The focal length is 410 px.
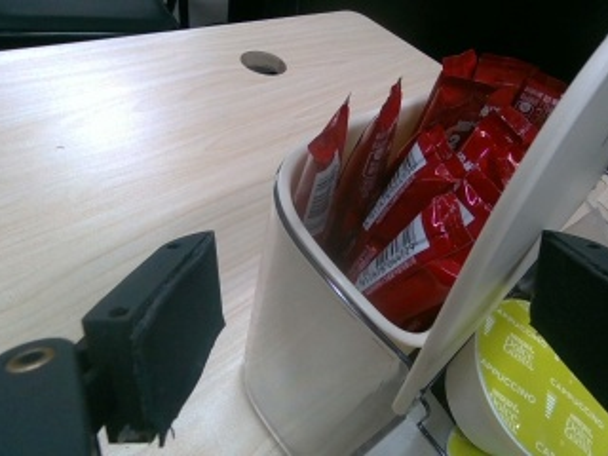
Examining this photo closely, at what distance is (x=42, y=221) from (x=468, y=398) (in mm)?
254

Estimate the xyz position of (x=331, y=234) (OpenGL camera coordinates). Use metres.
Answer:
(0.011, -0.002, -0.154)

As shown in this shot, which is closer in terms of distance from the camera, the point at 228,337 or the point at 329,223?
the point at 329,223

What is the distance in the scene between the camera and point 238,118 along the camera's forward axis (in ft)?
1.213

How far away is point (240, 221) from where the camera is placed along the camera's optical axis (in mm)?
292

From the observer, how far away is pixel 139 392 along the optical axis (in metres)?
0.064

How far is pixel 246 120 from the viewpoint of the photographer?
14.60 inches

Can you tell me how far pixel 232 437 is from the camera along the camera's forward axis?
201 millimetres

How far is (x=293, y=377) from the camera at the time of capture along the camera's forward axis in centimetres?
15.2

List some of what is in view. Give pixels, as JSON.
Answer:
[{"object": "tilted lid", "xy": [578, 162]}]

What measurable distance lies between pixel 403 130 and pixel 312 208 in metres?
0.073

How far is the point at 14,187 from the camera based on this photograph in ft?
0.890

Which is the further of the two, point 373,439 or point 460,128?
point 460,128

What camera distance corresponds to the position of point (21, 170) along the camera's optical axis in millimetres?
281

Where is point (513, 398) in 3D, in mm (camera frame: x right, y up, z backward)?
(62, -50, -117)

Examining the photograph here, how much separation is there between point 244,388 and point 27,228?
0.159m

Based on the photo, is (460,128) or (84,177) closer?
(460,128)

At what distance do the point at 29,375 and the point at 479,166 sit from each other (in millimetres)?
143
